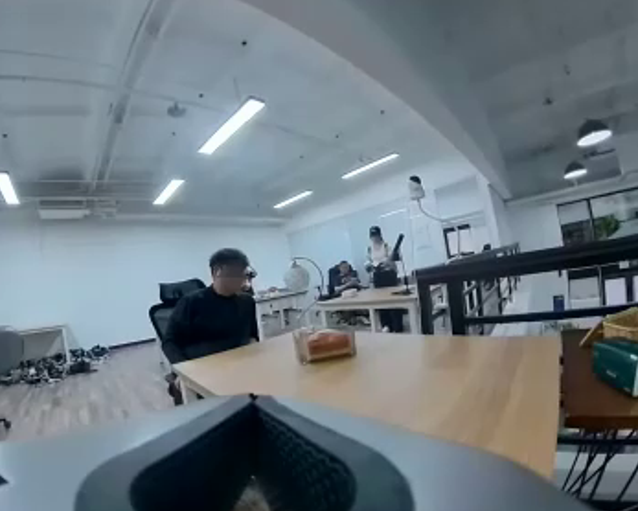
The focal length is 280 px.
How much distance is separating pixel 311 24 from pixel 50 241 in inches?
225.98

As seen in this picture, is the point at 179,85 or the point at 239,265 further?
the point at 179,85

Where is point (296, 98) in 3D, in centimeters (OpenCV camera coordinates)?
(-26.4, -240.7, 395.4)

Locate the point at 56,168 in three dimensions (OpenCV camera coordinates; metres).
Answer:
(-4.292, -1.544, 3.245)

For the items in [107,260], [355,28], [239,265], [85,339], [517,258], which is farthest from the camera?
[107,260]

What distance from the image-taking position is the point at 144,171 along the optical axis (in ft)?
15.48

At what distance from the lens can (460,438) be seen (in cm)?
43.0

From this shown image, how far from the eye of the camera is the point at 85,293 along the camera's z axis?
4014 millimetres

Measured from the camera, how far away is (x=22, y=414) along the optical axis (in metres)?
1.56

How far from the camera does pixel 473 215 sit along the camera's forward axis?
5.30 meters

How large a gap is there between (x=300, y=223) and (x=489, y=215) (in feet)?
13.35

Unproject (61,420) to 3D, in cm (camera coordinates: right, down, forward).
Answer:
(-230.8, 156.7, 163.8)

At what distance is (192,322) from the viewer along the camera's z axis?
55.78 inches

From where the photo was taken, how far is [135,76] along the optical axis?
2261mm

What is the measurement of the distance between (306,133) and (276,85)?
1.52 meters

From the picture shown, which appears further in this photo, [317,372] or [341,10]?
[341,10]

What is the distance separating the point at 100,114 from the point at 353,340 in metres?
3.97

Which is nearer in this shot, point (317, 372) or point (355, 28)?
point (317, 372)

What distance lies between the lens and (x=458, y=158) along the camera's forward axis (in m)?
5.35

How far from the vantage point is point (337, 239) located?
6.36 m

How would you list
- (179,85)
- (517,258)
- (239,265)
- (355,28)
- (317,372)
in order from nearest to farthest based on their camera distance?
(317,372) < (517,258) < (355,28) < (239,265) < (179,85)

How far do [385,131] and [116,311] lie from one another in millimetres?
6471

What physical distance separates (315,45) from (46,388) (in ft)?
18.44
